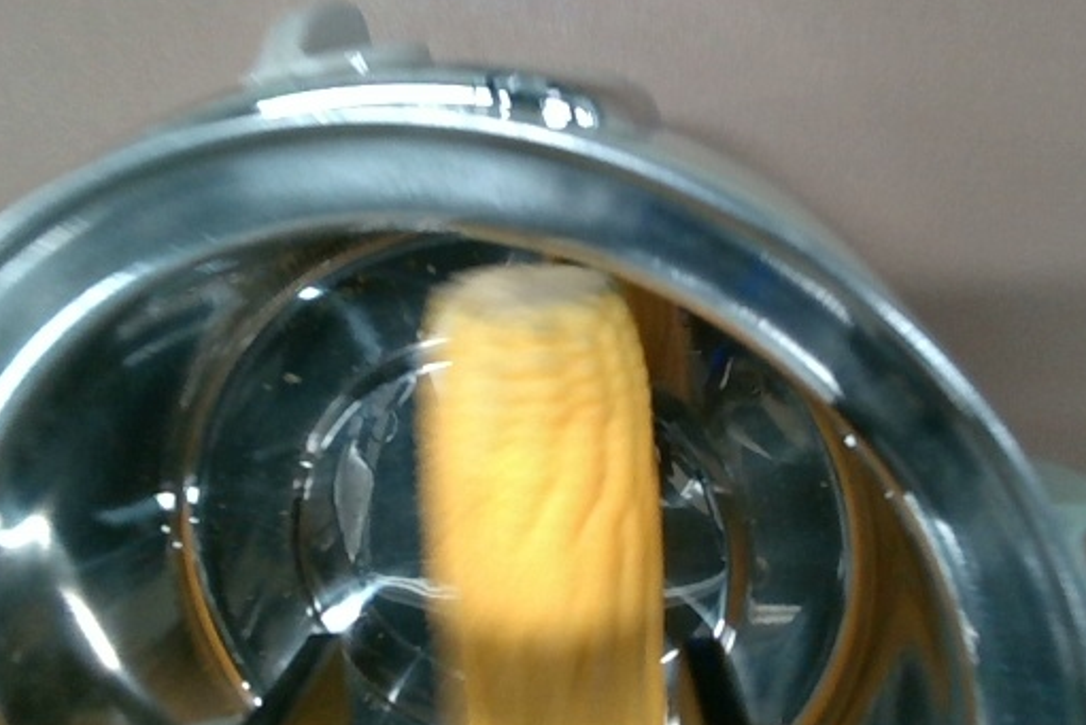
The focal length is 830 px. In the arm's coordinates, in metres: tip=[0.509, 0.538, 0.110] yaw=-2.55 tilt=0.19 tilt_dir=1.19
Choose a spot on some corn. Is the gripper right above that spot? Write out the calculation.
Corn: pixel (540, 553)
Where the gripper would land: (518, 670)
Offset right in the image ≈ 0.004 m
Offset up in the image ≈ 0.026 m
Image right, in the arm's axes = (cos(yaw), sin(yaw)) = (cos(-2.55), sin(-2.55)) = (-0.830, -0.558)
Image up, in the arm's axes = (-sin(yaw), cos(yaw)) = (0.558, -0.830)
Move = offset right × image right + offset up × image up = 0.004 × (-0.830, -0.558) + 0.026 × (0.558, -0.830) = (0.011, -0.024) m
Target = tip + move = (0.509, 0.538) + (0.011, -0.024) = (0.520, 0.514) m
Length of the move = √(0.011² + (-0.024)²) = 0.026 m
Lined up (within 0.02 m)? 0.026 ≥ 0.02, so no
